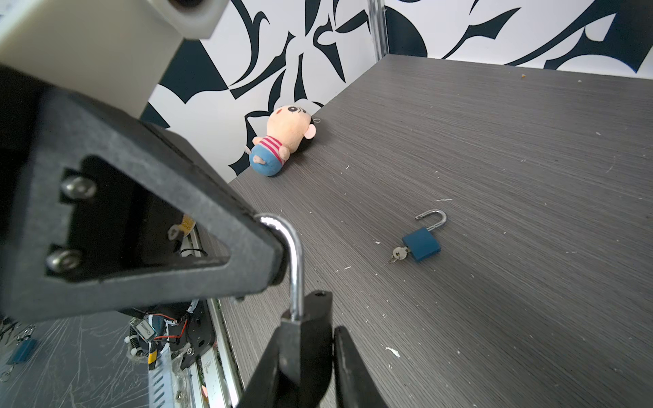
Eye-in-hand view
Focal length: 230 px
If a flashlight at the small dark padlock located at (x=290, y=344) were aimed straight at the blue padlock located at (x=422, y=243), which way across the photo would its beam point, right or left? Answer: right
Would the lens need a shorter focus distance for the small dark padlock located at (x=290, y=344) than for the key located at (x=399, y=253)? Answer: yes
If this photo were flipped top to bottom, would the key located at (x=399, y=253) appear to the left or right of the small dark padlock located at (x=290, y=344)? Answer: right
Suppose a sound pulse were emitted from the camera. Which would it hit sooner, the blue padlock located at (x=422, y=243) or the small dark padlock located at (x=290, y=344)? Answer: the small dark padlock
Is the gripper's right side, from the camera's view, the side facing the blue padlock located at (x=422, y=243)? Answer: yes
